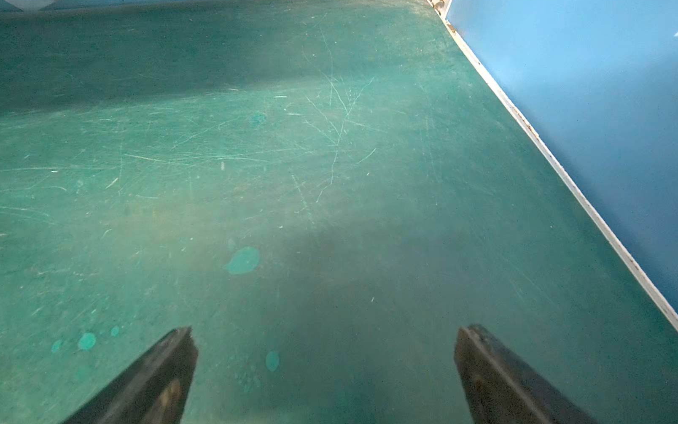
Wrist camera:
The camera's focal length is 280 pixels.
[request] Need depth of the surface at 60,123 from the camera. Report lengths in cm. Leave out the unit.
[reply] 21
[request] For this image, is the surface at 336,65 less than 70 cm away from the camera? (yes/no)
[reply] Yes
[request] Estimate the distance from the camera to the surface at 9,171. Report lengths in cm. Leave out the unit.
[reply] 19
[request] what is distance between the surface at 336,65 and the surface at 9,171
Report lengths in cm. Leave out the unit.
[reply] 28
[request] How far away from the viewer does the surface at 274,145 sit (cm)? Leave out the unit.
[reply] 22
